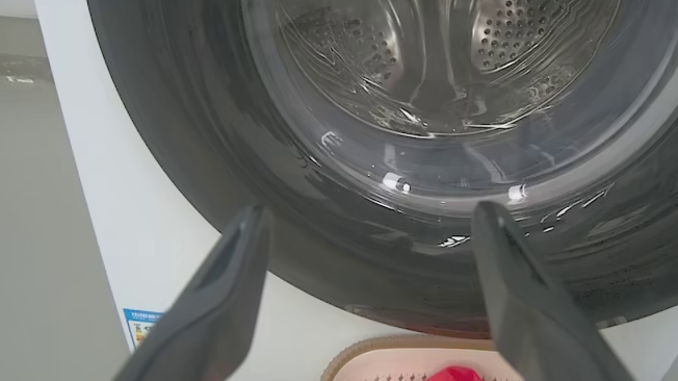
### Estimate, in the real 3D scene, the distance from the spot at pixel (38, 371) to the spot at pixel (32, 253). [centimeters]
19.2 centimeters

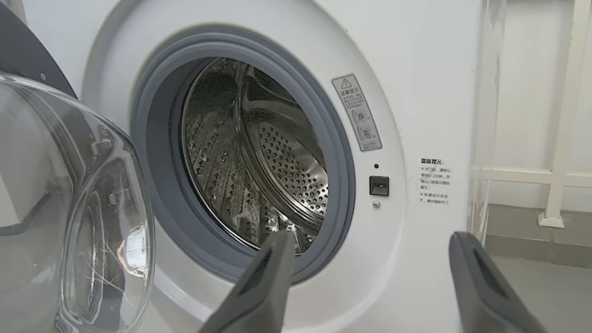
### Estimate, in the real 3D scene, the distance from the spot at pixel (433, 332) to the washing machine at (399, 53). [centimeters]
30.9 centimeters

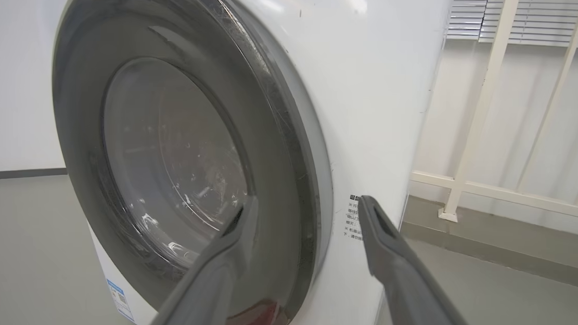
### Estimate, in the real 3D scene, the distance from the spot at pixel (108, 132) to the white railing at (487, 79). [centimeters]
112.4 centimeters

